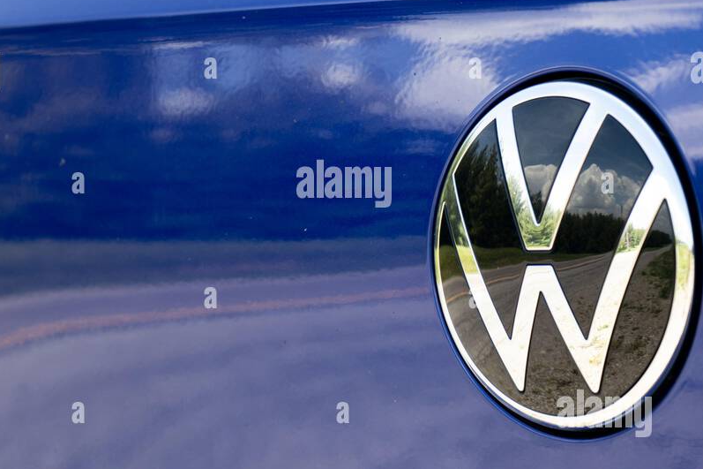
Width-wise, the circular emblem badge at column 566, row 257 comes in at 4.4 inches.
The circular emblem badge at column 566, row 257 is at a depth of 19.1 inches.
